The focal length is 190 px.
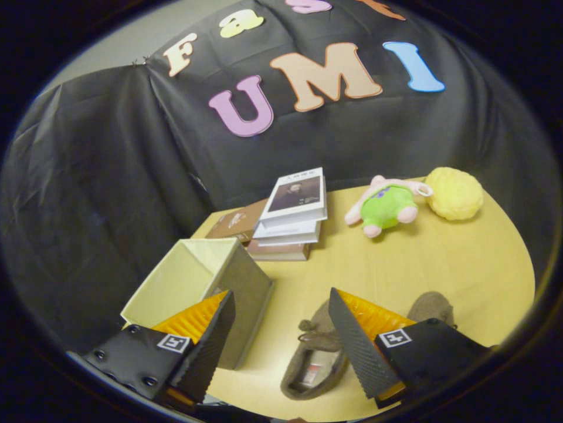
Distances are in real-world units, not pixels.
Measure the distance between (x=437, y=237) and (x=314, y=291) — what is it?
31.8 centimetres

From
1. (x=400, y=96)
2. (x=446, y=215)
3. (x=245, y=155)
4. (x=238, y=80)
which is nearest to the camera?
(x=446, y=215)

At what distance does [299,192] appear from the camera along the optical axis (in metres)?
0.54

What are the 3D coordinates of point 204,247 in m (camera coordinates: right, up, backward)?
(-0.169, -0.089, -0.391)

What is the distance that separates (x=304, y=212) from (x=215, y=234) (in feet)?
1.16

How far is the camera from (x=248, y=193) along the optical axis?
1069 millimetres

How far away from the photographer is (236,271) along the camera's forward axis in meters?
0.32

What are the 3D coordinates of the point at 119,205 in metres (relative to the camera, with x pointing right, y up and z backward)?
(-0.720, 0.042, -0.633)

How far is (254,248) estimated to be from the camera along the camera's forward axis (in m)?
0.50

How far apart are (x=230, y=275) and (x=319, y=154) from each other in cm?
69.5

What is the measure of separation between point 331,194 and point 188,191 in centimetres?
76.5

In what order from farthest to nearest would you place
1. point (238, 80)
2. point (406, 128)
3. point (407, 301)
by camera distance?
point (238, 80)
point (406, 128)
point (407, 301)

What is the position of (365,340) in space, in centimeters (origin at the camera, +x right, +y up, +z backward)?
(4.1, -7.0, -6.6)

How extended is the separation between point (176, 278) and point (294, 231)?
311mm

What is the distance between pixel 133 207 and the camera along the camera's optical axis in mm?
694

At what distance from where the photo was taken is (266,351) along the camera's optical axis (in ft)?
0.88

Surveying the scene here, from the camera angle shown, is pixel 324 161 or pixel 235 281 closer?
pixel 235 281

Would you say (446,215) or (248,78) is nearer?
(446,215)

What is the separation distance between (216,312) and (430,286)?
1.192 feet

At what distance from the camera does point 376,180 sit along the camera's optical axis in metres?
0.56

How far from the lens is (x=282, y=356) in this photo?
0.25 meters

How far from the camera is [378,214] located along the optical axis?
0.39 m

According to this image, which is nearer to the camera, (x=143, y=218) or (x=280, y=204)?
(x=280, y=204)
